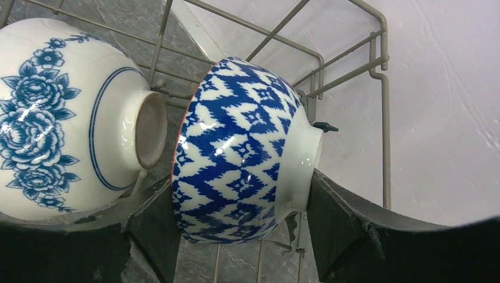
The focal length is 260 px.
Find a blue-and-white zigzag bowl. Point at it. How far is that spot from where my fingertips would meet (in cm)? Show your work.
Where the fingertips would meet: pixel (246, 171), depth ≈ 15.0 cm
Blue-and-white zigzag bowl: pixel (239, 150), depth ≈ 10.2 cm
Forward = object depth - fingertip depth = 10.2 - 15.0 = -4.8 cm
Right of the fingertips ≈ -0.2 cm
Down from the fingertips ≈ -1.4 cm
Total distance = sqrt(forward^2 + right^2 + down^2) = sqrt((-4.8)^2 + (-0.2)^2 + (-1.4)^2) = 5.0 cm
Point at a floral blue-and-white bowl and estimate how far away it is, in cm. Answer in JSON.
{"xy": [65, 117], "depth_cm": 11.4}
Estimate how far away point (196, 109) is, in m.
0.103
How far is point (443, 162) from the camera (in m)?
0.228
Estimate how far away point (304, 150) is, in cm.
12.0
